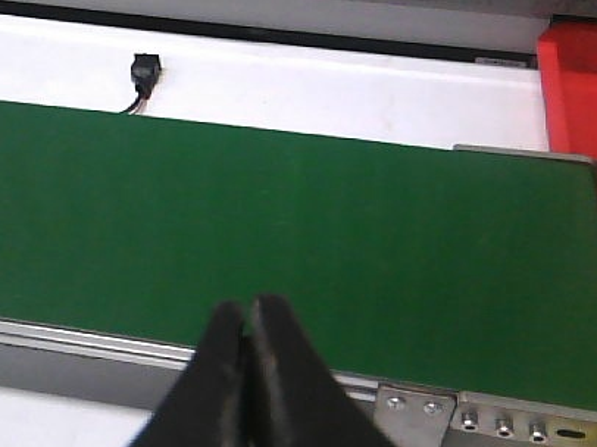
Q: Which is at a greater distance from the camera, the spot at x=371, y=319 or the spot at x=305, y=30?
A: the spot at x=305, y=30
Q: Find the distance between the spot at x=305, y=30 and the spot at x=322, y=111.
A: 87 mm
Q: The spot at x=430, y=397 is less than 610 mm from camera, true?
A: yes
